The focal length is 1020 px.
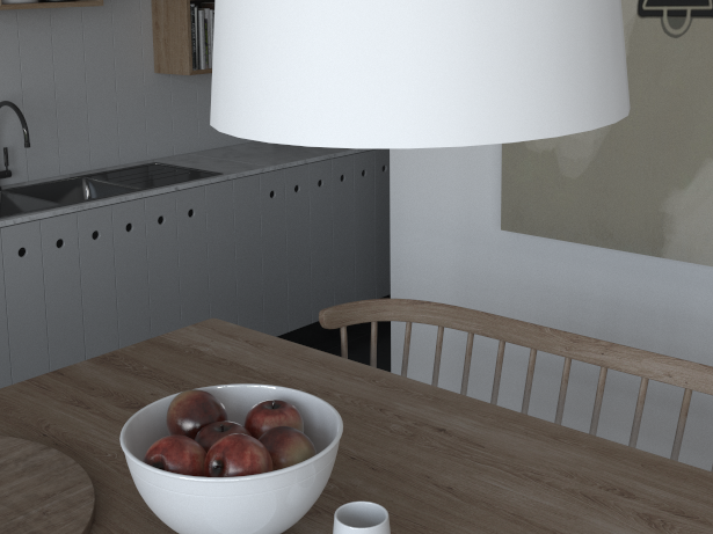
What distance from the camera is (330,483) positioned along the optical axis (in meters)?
1.67

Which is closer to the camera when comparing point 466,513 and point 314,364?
point 466,513

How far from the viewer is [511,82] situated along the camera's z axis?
2.97 feet

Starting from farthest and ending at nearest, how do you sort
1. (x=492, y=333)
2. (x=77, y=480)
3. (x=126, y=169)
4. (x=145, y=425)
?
(x=126, y=169), (x=492, y=333), (x=77, y=480), (x=145, y=425)

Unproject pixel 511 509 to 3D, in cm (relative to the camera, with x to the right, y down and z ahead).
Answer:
(23, 36, 159)

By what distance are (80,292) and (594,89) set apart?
3.07 m

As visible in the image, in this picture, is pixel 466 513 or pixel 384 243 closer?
pixel 466 513

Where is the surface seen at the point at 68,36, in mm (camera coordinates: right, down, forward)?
(-1199, -956, 4147)

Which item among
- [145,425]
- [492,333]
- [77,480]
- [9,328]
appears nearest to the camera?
[145,425]

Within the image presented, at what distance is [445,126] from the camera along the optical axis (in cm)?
90

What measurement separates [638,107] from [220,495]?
5.79 ft

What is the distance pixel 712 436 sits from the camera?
2.83 meters

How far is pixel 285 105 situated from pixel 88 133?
11.7ft

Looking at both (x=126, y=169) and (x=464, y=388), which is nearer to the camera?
(x=464, y=388)

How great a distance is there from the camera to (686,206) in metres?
2.66

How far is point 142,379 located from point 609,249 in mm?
1423

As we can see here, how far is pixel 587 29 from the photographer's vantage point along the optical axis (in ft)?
3.09

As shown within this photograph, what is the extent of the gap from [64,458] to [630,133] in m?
1.70

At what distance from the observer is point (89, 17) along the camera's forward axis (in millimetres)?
4206

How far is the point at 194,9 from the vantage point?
433 centimetres

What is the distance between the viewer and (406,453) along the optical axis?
1.77 meters

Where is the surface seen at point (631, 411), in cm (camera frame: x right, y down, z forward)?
(77, 40, 297)

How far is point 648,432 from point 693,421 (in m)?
0.14
